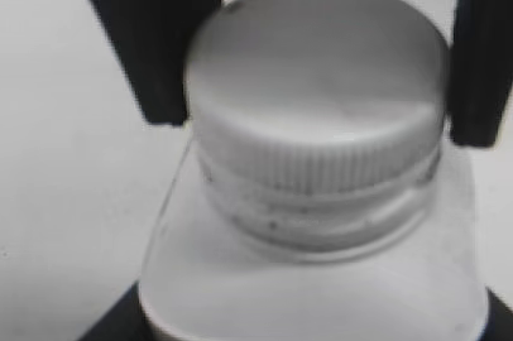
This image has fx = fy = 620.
For the cap located at x=319, y=100, give the up-or-down offset from the gripper's boresight in the wrist image. Tell me briefly.
=> Jog 54 millimeters up.
What's the distance from my viewpoint to the cap located at x=319, y=100? Tell me briefly.
=> Maybe 75 millimeters.
